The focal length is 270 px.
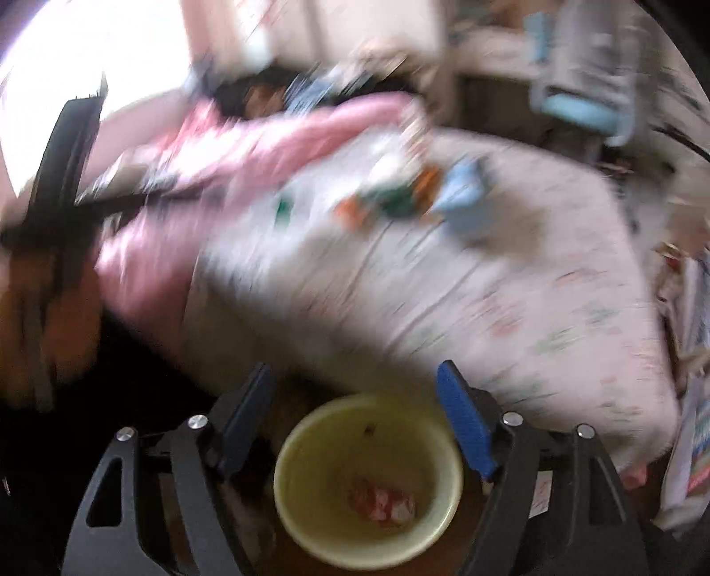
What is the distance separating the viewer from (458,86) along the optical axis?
0.815 meters

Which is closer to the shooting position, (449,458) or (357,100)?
(449,458)

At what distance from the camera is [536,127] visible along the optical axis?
103.2cm

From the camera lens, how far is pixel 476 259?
0.665ft

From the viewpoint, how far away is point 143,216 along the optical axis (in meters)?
0.336

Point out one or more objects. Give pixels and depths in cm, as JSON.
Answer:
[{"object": "pale yellow bin", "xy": [368, 479], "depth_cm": 38.4}, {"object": "bed", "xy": [510, 295], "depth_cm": 17.1}]

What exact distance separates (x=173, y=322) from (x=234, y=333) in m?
0.093

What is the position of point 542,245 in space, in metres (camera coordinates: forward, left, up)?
(0.202, -0.170, 0.047)

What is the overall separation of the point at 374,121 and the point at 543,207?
436 millimetres

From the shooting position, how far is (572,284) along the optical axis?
0.165 metres

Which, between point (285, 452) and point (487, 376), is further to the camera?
point (285, 452)

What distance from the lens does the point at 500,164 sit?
0.334 meters

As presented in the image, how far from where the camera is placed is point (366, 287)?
198mm

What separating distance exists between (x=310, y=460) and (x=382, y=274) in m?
0.291

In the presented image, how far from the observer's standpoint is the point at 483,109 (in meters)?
1.150

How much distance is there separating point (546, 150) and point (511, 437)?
4.986 feet

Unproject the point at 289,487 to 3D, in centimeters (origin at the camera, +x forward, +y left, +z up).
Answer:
(28.8, 8.4, -24.8)

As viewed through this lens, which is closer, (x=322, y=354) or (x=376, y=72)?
(x=322, y=354)
